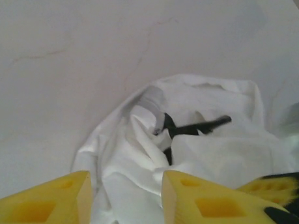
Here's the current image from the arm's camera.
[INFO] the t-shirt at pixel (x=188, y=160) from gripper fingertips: 7.8in
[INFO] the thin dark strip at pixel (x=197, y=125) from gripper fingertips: 9.2in
